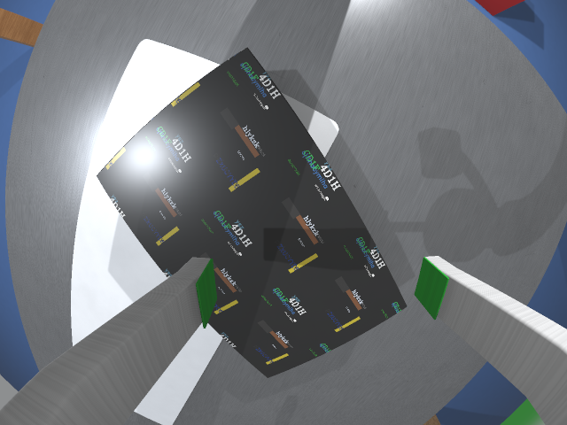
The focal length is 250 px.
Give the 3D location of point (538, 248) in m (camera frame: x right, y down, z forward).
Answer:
(0.385, 0.054, 0.239)

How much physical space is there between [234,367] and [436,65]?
40.4 centimetres

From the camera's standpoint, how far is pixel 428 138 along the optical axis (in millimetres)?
203

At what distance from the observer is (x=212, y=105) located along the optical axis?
14.3cm

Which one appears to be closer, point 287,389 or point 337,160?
point 337,160

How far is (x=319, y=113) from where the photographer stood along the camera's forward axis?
19.6 centimetres

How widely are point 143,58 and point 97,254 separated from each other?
211 millimetres

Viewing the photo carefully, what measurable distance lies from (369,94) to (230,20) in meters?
0.140

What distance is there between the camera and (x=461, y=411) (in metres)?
1.424

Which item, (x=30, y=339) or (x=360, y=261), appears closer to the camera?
(x=360, y=261)

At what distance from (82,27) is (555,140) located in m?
0.627

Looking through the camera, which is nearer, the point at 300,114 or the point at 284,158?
the point at 284,158

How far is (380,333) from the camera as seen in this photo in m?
0.257

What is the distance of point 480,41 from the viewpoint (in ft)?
0.568

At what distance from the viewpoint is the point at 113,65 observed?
0.180 m

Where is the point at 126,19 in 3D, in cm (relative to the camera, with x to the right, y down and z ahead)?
(-16.0, -19.7, 16.7)

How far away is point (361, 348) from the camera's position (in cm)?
26.2

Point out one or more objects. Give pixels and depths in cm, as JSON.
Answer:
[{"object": "box", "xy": [253, 219], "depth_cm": 16.1}]
